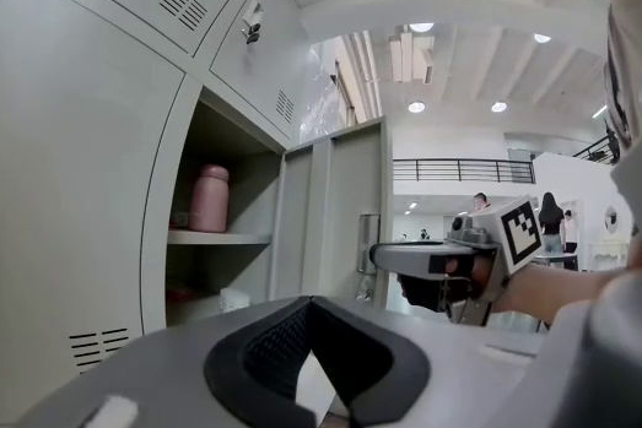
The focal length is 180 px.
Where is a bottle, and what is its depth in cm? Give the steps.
Location: (210, 191)
Edge pixels: (192, 196), (228, 200)
Size in the image = √((228 − 192)² + (200 − 196)²) = 36 px
Actual size ≈ 7.1 cm
Distance from the camera = focal length × actual size / size in the image = 180 × 7.1 / 36 = 35.5 cm
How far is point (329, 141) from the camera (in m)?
0.369
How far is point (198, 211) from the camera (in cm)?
32.3
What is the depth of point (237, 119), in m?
0.302
